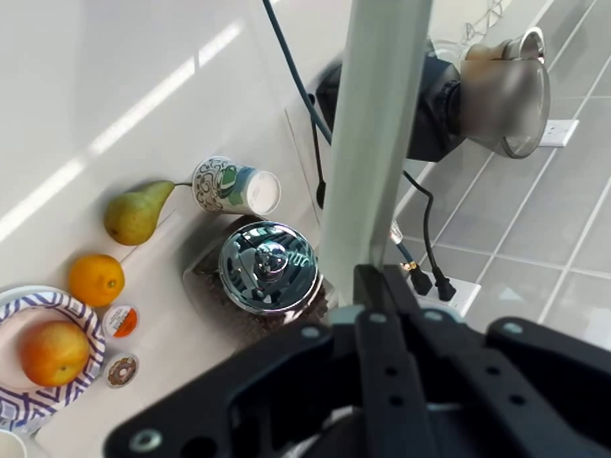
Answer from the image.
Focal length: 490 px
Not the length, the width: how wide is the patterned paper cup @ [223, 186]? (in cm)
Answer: 6.9 cm
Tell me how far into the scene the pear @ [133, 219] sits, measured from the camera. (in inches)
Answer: 23.7 in
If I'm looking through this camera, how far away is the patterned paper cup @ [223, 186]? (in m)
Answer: 0.673 m
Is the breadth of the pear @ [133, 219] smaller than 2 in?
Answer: No
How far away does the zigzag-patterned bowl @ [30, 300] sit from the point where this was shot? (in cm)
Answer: 55.9 cm
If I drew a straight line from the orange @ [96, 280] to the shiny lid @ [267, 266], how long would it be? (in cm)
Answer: 20.9 cm
